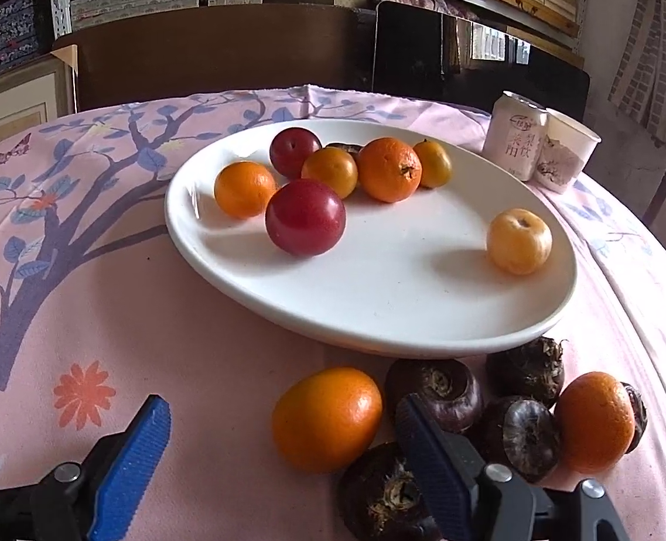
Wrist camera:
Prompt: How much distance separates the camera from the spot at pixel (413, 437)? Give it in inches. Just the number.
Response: 3.8

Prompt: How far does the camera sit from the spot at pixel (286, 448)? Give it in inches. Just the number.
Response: 4.1

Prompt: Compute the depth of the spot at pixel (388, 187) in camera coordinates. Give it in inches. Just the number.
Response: 9.1

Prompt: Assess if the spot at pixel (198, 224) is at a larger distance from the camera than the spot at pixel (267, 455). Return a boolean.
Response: true

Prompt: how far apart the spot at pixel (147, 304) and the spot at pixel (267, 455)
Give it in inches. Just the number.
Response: 3.8

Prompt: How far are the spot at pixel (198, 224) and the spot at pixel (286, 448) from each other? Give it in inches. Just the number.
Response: 5.2

